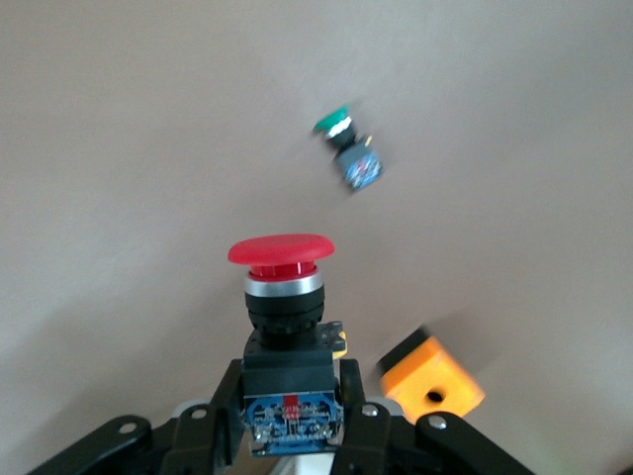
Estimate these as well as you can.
Prompt: Range to the red button at [284, 298]?
Response: 5.3 inches

Prompt: From the camera, how far is the point at [127, 76]?
Response: 15.0 inches

Prompt: In this picture, how far from the camera is the point at [416, 447]?
Response: 4.1 inches

Prompt: Compare the depth of the point at [500, 460] and the point at [101, 252]; which is closer to the camera?
Response: the point at [500, 460]

